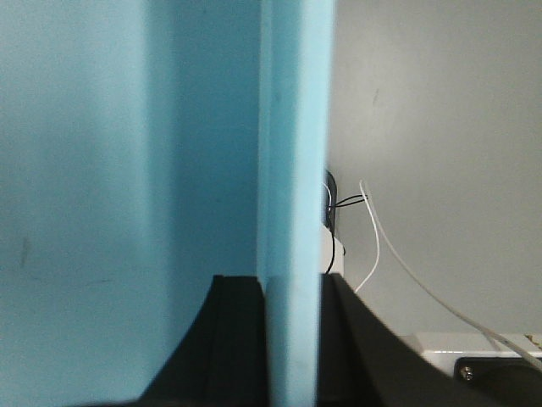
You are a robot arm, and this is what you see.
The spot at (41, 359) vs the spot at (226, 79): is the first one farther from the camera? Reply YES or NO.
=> YES
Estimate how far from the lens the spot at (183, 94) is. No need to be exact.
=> Maybe 0.17m.
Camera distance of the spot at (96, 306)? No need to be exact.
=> Around 0.19m.
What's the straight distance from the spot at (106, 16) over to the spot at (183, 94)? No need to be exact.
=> They're about 0.04m apart.
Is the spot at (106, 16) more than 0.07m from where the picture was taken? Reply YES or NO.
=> YES
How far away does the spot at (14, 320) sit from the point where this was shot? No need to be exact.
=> Roughly 0.19m.
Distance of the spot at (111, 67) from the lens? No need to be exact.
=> Roughly 0.17m.
